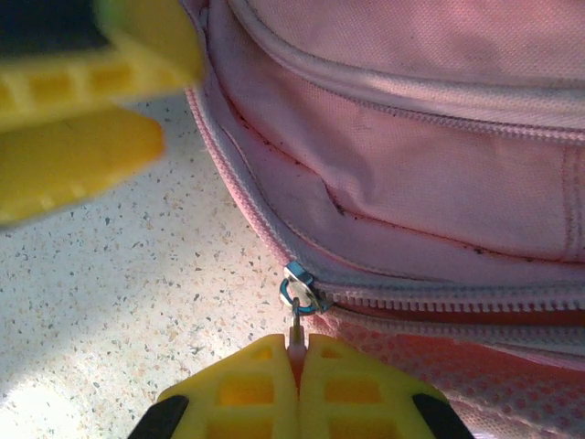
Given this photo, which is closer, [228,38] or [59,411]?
[228,38]

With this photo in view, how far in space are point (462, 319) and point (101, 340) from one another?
0.628 feet

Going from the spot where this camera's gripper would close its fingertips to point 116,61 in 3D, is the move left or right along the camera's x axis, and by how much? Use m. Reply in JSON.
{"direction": "left", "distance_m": 0.037}

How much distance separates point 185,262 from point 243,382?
0.126 metres

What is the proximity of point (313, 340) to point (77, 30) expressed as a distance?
0.079 meters

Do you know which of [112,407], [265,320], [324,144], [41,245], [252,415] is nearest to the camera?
[252,415]

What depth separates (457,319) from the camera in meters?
0.096

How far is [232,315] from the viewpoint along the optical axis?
7.00 inches

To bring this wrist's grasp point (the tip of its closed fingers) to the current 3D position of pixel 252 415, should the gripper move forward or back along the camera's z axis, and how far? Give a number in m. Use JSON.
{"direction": "back", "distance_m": 0.034}

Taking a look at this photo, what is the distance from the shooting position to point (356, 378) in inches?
2.80

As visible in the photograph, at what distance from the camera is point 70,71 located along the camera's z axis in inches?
2.62

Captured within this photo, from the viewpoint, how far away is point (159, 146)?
14.1cm

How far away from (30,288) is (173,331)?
0.355 ft

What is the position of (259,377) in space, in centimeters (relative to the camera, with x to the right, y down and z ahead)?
(-0.7, 3.1, 7.2)

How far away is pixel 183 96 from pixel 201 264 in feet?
0.303

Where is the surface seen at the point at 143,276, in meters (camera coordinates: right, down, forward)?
(-0.083, 0.029, 0.196)

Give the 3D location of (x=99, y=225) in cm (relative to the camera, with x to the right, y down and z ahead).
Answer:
(-11.4, 0.1, 20.8)

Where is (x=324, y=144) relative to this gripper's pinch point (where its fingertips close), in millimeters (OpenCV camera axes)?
(10, -63, 36)

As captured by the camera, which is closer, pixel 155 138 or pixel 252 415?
pixel 252 415

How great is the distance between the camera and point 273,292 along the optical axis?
0.171m

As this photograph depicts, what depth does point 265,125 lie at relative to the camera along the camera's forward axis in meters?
0.138

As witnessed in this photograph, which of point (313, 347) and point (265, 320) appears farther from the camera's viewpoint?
point (265, 320)

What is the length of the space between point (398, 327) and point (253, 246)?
0.094m

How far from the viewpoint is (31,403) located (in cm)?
21.4

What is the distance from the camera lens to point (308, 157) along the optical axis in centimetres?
12.9

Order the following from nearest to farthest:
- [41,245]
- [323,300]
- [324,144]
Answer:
1. [323,300]
2. [324,144]
3. [41,245]

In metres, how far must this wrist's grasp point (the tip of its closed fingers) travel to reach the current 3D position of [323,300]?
0.018
